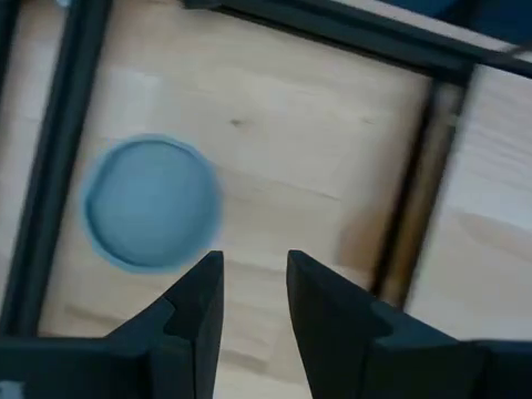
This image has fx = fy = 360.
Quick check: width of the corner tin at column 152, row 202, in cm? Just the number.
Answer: 6.5
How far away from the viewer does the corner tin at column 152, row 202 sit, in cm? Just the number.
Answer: 17.2
